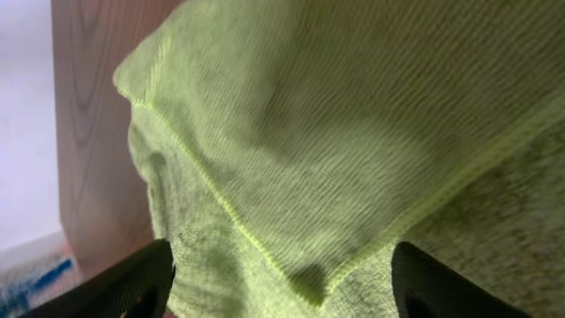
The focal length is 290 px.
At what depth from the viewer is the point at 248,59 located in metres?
0.14

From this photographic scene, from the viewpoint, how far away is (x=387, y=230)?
0.350ft

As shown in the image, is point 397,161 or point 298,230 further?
point 298,230

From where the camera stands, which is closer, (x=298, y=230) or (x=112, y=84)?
(x=298, y=230)

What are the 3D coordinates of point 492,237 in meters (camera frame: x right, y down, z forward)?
(0.064, 0.024, 0.086)

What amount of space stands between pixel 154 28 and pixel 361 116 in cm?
15.9

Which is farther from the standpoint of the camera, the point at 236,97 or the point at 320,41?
the point at 236,97

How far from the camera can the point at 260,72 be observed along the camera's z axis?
13.1 cm

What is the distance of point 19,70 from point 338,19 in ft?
1.61

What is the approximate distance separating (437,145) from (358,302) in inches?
3.02

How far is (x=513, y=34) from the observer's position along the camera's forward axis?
0.236ft

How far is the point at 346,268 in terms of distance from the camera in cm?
12.0

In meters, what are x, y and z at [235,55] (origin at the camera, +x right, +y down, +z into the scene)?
(-0.022, -0.051, 0.141)

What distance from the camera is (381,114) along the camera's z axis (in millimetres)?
99

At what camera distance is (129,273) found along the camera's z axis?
2.72 inches

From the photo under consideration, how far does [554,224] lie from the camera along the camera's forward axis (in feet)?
0.25

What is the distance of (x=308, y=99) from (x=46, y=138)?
1.992ft

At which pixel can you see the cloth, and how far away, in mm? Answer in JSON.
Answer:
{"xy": [335, 132], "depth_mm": 111}
